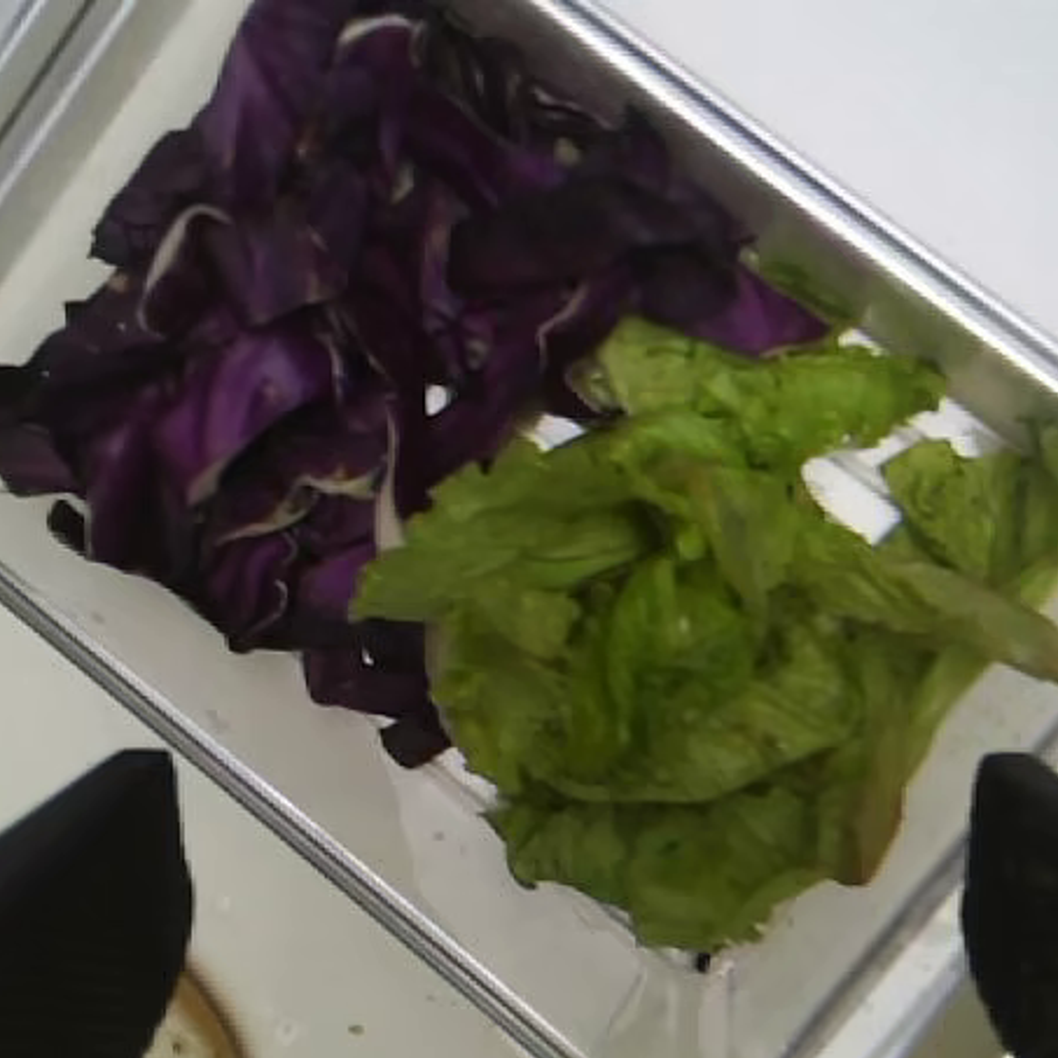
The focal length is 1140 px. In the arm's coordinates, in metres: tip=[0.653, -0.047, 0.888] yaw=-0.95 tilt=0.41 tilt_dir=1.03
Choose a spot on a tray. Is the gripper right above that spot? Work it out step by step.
Tray: pixel (580, 1003)
Spot straight below the gripper: (639, 736)
Offset right in the picture ≈ -0.017 m
Offset up in the picture ≈ -0.064 m
Picture right, in the arm's axes = (cos(yaw), sin(yaw)) = (cos(-0.95), sin(-0.95)) = (0.582, -0.813)
Picture up, in the arm's axes = (-sin(yaw), cos(yaw)) = (0.813, 0.582)
Move = offset right × picture right + offset up × picture up = -0.017 × (0.582, -0.813) + (-0.064) × (0.813, 0.582) = (-0.062, -0.023) m
Target = tip + move = (0.653, -0.047) + (-0.062, -0.023) = (0.591, -0.070) m
Length of the move = √((-0.062)² + (-0.023)²) = 0.066 m
Lined up (within 0.02 m)? 0.066 ≥ 0.02, so no
